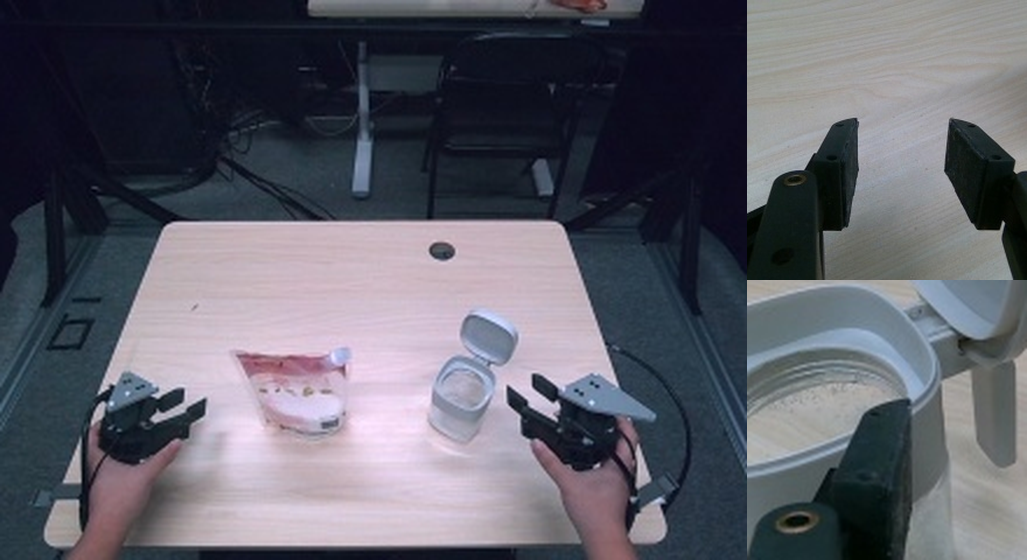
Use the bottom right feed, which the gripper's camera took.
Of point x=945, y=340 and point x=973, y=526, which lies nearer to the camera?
Point x=945, y=340.

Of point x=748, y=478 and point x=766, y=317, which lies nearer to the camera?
Point x=748, y=478.

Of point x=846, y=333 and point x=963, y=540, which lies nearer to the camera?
Point x=846, y=333.

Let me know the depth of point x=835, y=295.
17.2 cm.

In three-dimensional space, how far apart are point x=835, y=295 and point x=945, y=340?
4.4 cm.

